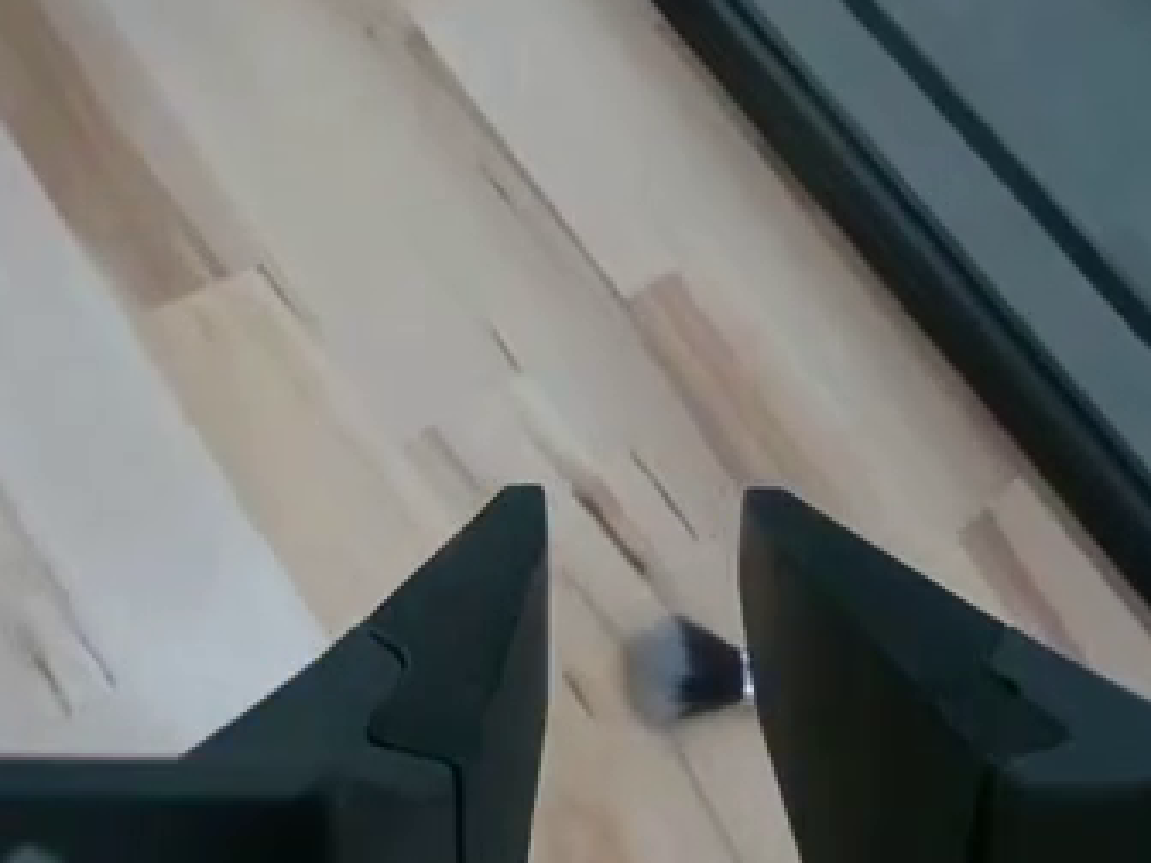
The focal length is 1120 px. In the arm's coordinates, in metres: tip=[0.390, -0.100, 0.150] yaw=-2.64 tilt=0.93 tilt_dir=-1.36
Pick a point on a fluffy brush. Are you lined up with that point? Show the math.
Fluffy brush: pixel (690, 676)
Where the gripper would land if lowered vertically: (318, 766)
Offset right in the picture ≈ 0.092 m
Offset up in the picture ≈ 0.026 m
Picture right, in the arm's axes = (cos(yaw), sin(yaw)) = (cos(-2.64), sin(-2.64)) = (-0.877, -0.481)
Picture up, in the arm's axes = (-sin(yaw), cos(yaw)) = (0.481, -0.877)
Move = offset right * picture right + offset up * picture up = 0.092 * (-0.877, -0.481) + 0.026 * (0.481, -0.877) = (-0.068, -0.067) m
New position = tip + move = (0.390, -0.100) + (-0.068, -0.067) = (0.322, -0.167) m
Distance to move = sqrt((-0.068)^2 + (-0.067)^2) = 0.095 m
Lined up (within 0.02 m)? 0.095 >= 0.02, so no
